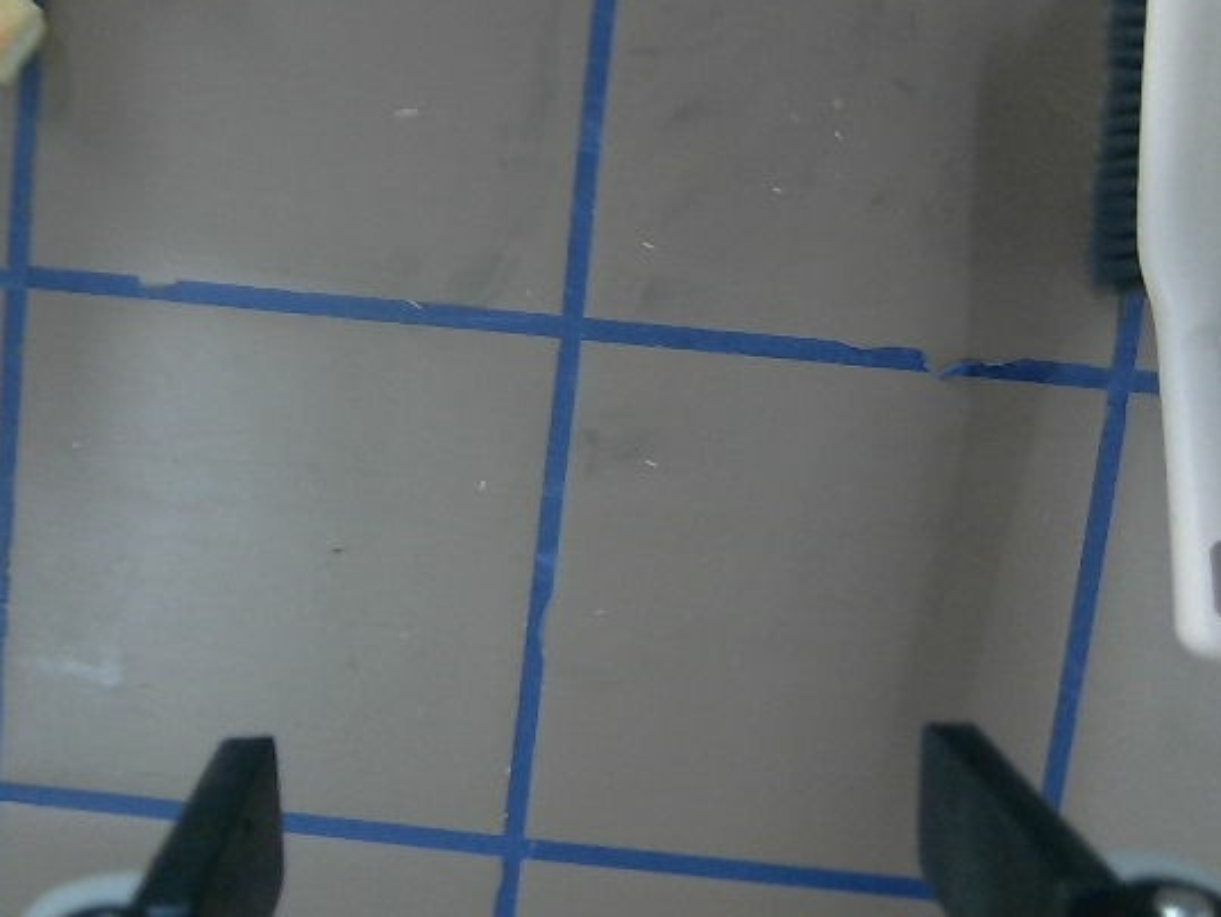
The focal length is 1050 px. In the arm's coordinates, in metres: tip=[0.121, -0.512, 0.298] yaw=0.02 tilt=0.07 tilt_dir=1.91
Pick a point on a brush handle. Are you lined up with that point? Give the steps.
Brush handle: pixel (1185, 116)
Where the gripper would land: (561, 478)
Error right in the image ≈ 0.232 m
Error up in the image ≈ 0.138 m
Image right, in the arm's axes = (cos(yaw), sin(yaw)) = (cos(0.02), sin(0.02)) = (1.000, 0.020)
Image up, in the arm's axes = (-sin(yaw), cos(yaw)) = (-0.020, 1.000)
Move = error right × image right + error up × image up = 0.232 × (1.000, 0.020) + 0.138 × (-0.020, 1.000) = (0.229, 0.143) m
New position = tip + move = (0.121, -0.512) + (0.229, 0.143) = (0.350, -0.369) m
Length of the move = √(0.229² + 0.143²) = 0.270 m
Lined up (within 0.02 m)? 0.270 ≥ 0.02, so no
